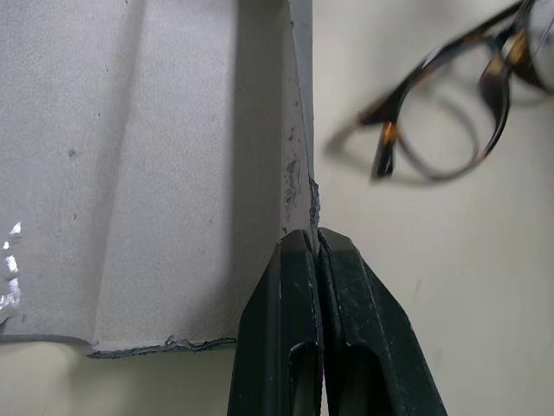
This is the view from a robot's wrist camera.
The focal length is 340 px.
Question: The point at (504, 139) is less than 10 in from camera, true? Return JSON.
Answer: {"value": true}

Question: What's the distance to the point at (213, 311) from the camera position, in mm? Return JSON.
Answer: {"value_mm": 107}

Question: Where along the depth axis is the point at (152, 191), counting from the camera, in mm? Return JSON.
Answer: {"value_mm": 118}

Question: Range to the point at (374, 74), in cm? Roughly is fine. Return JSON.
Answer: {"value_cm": 15}

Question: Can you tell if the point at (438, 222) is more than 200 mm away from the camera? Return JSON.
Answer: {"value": false}

